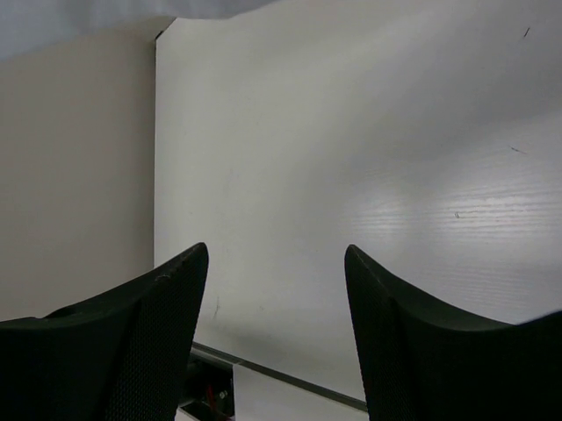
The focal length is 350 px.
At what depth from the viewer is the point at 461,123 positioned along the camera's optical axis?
1.023 ft

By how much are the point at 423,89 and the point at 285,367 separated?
0.380 m

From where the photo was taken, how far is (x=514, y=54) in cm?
28.3

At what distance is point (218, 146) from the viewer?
2.004 ft

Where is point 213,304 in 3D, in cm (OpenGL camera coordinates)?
(-13.1, -16.9, -60.0)

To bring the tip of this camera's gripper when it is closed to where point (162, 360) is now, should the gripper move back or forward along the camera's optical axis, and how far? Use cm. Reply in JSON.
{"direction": "back", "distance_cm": 5.0}

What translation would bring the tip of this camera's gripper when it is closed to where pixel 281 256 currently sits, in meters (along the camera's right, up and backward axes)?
(-0.004, -0.048, -0.330)

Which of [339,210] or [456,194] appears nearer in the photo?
[456,194]

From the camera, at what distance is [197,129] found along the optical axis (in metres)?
0.672

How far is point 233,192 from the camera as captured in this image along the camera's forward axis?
57.1 cm

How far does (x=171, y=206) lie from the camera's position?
2.420 feet

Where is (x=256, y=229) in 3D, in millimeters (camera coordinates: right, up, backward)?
(-48, -32, -521)

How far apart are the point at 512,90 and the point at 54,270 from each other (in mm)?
839

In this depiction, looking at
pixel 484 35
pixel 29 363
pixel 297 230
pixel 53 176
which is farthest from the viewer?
pixel 53 176

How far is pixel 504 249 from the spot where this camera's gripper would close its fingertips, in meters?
0.228

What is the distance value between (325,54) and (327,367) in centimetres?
38.6

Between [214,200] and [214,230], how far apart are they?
5.3 centimetres

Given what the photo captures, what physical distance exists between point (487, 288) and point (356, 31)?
1.020 feet

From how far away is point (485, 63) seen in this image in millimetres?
299

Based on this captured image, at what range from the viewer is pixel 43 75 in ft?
2.424

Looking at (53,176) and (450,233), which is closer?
(450,233)

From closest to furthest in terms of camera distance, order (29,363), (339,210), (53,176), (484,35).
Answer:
(29,363), (484,35), (339,210), (53,176)

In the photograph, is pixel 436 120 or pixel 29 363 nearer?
pixel 29 363

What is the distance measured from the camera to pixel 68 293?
731mm

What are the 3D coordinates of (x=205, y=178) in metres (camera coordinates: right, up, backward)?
(-0.156, 0.055, -0.640)

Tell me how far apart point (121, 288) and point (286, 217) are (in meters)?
0.380

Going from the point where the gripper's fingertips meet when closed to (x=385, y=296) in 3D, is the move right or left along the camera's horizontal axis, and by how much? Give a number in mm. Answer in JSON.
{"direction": "right", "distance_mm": 31}
